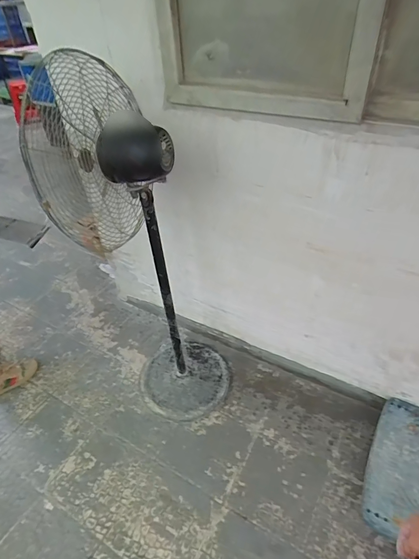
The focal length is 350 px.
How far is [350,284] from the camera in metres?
1.160

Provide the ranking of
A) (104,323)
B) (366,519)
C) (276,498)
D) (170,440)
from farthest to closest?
(104,323) > (170,440) > (276,498) > (366,519)

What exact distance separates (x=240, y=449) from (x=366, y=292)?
797 millimetres

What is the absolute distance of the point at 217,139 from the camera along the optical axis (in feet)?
3.714

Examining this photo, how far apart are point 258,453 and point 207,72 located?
1390 mm

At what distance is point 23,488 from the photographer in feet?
4.463

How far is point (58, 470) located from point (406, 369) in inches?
55.33

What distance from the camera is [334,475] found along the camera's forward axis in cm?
132.7

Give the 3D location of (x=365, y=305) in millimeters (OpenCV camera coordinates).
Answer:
(531, 90, 1194)

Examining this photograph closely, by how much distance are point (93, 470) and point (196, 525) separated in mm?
459

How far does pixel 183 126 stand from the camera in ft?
3.792

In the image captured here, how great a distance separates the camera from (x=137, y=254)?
1758 millimetres

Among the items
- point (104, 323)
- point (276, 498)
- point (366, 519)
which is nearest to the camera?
point (366, 519)

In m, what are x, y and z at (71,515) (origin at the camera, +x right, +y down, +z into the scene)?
(-0.499, 0.854, 1.273)

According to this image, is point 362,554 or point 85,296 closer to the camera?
point 362,554

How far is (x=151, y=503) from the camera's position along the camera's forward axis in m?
1.287

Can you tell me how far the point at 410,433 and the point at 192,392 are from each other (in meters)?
0.856

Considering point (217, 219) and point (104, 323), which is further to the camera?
point (104, 323)

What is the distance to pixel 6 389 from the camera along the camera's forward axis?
5.614 ft

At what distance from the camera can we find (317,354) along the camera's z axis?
1.489m

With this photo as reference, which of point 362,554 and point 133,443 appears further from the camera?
point 133,443

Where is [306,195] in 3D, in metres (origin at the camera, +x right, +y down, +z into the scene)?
(0.302, -0.263, 1.096)

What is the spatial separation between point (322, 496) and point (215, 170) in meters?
1.225
